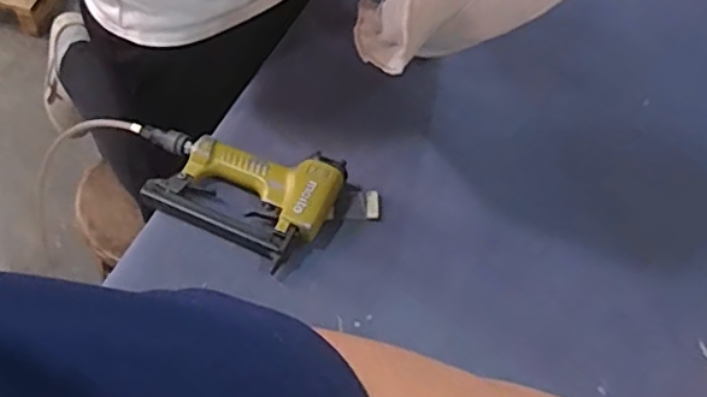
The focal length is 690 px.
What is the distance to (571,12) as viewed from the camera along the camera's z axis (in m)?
0.935

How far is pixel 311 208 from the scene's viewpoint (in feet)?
2.375

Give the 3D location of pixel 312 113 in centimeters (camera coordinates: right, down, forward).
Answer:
(-5.3, -10.3, 83.5)

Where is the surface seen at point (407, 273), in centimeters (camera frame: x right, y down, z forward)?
(5.2, 7.7, 73.0)

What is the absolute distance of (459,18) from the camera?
62.3 cm

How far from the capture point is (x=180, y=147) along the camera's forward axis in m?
0.771

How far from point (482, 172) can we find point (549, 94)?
0.457 feet

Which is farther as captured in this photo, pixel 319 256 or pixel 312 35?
pixel 312 35

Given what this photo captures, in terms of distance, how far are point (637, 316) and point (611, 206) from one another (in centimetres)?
12.4

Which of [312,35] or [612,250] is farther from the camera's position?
[312,35]

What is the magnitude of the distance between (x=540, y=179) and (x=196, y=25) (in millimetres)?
425

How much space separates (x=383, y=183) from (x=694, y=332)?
0.335m

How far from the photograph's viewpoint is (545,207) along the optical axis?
77.6cm

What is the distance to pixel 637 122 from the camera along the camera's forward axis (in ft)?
2.809

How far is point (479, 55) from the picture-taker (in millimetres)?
873

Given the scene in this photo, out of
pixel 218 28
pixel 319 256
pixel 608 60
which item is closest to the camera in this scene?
pixel 319 256

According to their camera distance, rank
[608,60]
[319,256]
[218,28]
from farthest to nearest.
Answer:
[608,60], [218,28], [319,256]

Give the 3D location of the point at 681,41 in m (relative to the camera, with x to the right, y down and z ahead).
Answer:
(0.405, -0.199, 0.927)

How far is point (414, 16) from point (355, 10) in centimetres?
35.6

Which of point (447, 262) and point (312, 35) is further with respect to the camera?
point (312, 35)

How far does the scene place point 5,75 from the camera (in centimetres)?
176.6

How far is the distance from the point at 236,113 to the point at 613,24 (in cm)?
49.7

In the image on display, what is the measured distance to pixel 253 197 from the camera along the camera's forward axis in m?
0.759
